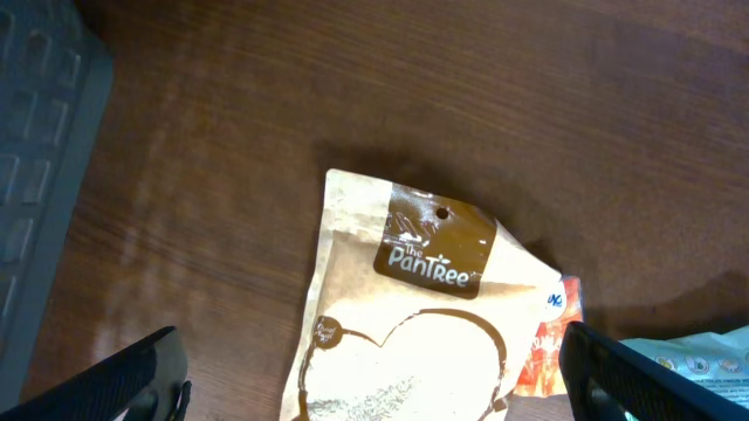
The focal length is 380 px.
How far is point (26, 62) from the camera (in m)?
0.206
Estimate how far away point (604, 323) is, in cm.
26.7
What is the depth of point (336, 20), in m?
0.278
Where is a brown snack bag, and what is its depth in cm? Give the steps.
Pixel: (430, 285)
Edge pixels: (308, 295), (532, 339)
Size in pixels = sqrt((532 - 308)^2 + (339 - 295)^2) = 228 px
True size: about 15.1 cm
Depth = focal length * true size / size in pixels = 380 * 15.1 / 228 = 25.2 cm
